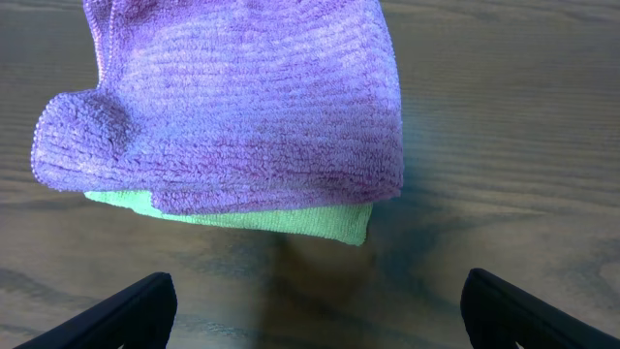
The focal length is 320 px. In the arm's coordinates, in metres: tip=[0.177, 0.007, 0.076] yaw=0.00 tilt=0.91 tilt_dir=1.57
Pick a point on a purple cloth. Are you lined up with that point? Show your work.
Purple cloth: at (235, 119)
Spot straight below the gripper: (309, 306)
Gap right in the image ≈ -0.036 m
Gap up in the image ≈ 0.076 m
Image right, in the arm's axes = (cos(yaw), sin(yaw)) = (cos(0.00), sin(0.00)) = (1.000, 0.000)
Image up, in the arm's axes = (-sin(yaw), cos(yaw)) = (0.000, 1.000)
Move = gap right · image right + gap up · image up = -0.036 · (1.000, 0.000) + 0.076 · (0.000, 1.000) = (-0.036, 0.076) m
Target = tip + move = (0.177, 0.007) + (-0.036, 0.076) = (0.141, 0.083) m
Length of the move = √((-0.036)² + 0.076²) = 0.084 m
Lined up (within 0.02 m)? 0.084 ≥ 0.02, so no
